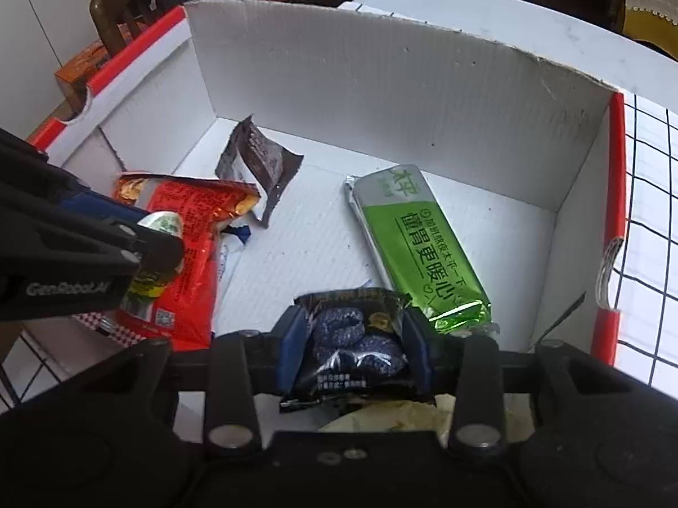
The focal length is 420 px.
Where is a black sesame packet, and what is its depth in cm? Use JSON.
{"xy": [351, 342], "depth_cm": 12.3}
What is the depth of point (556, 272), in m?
0.209
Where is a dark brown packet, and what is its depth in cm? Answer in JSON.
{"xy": [256, 162], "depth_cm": 25.0}
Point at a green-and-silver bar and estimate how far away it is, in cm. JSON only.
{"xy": [422, 246], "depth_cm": 22.8}
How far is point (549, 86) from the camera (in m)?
0.193
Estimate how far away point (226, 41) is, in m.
0.259
